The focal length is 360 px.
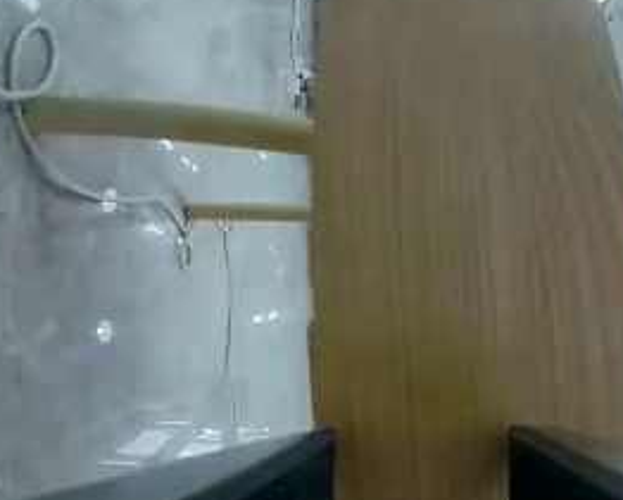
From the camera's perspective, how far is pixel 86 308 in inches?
16.98

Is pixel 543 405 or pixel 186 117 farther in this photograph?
pixel 186 117

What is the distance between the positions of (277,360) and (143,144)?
1195 millimetres

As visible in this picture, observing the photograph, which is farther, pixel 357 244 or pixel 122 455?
pixel 122 455

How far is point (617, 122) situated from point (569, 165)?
27 mm

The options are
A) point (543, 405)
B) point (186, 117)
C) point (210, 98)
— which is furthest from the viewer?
point (210, 98)

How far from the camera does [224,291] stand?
0.96 meters

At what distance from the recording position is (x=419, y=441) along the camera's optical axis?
86 mm

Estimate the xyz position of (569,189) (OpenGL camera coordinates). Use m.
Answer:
(0.073, 0.019, -0.086)

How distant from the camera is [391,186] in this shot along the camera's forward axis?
0.311 feet

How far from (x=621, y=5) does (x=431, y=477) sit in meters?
4.33

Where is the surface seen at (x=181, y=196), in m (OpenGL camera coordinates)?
(-0.253, 0.102, -0.718)

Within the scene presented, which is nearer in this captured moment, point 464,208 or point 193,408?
point 464,208

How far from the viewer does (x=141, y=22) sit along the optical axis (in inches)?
20.12

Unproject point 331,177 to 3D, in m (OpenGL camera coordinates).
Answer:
(0.005, 0.020, -0.099)

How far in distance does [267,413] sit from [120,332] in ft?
3.09

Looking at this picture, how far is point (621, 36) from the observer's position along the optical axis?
7.603ft

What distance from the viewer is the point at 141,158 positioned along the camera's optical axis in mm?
563

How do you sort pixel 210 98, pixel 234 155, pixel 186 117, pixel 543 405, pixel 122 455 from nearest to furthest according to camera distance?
pixel 543 405
pixel 186 117
pixel 122 455
pixel 210 98
pixel 234 155

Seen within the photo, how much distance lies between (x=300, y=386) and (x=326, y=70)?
2246mm

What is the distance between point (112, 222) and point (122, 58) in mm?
227

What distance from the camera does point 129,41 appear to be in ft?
1.61

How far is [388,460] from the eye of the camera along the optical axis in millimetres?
86
